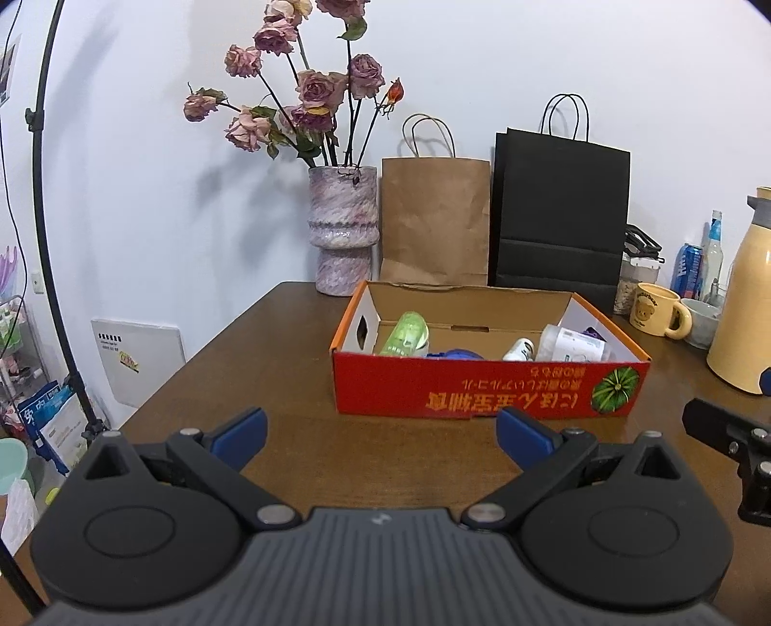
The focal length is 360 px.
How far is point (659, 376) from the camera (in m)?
0.398
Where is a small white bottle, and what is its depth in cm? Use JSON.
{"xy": [519, 349], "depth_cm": 41.0}
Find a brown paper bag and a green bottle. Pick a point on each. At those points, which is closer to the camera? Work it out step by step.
Brown paper bag: pixel (435, 222), depth ≈ 63.8 cm
Green bottle: pixel (405, 335), depth ≈ 38.9 cm
Depths: 38.9 < 63.8
Answer: green bottle
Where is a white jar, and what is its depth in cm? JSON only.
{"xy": [574, 345], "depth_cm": 35.0}
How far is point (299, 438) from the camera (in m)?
0.309
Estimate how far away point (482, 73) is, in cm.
57.1
